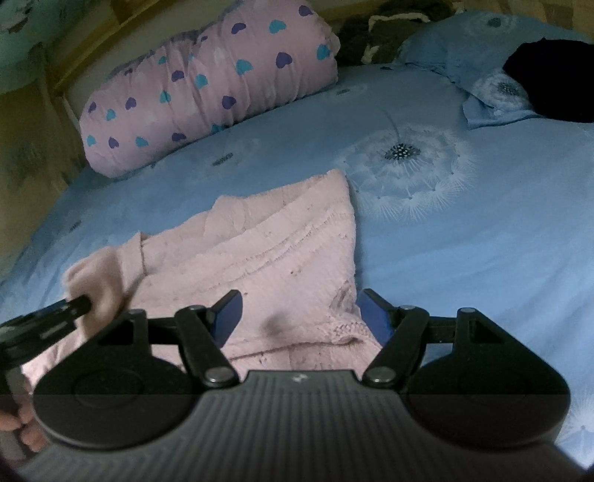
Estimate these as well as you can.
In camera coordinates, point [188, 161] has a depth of 65.0 centimetres.
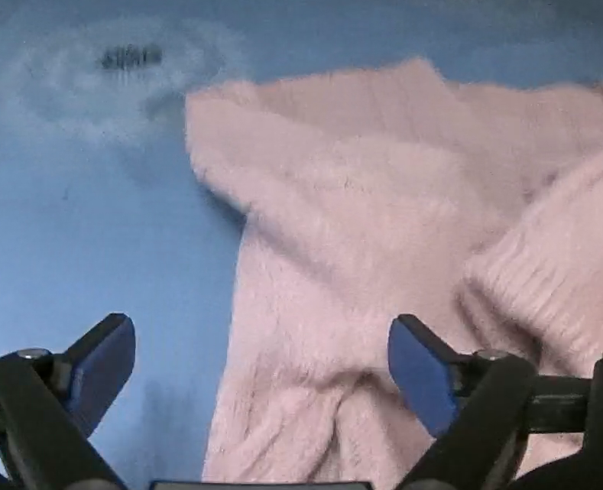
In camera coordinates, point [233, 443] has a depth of 17.5 centimetres.
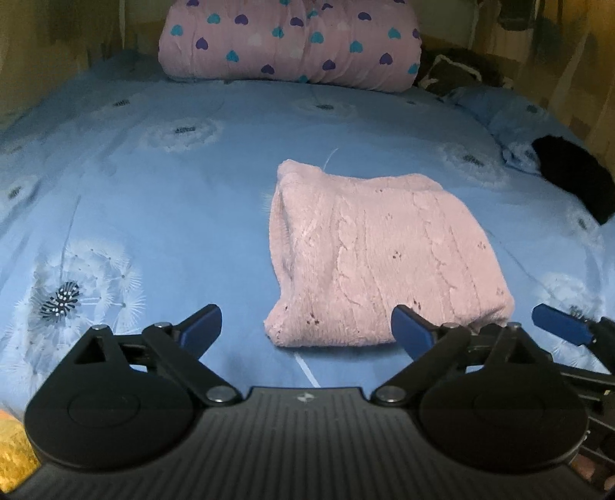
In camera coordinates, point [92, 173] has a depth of 36.5 centimetres.
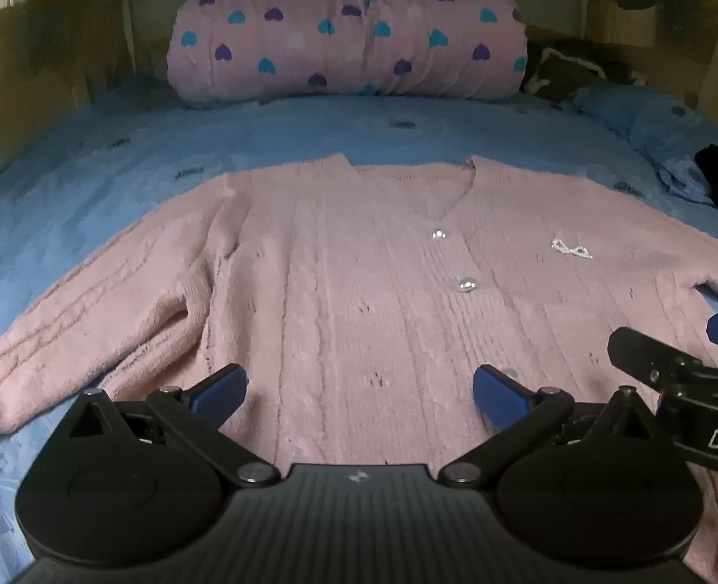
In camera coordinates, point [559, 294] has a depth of 21.1 centimetres.
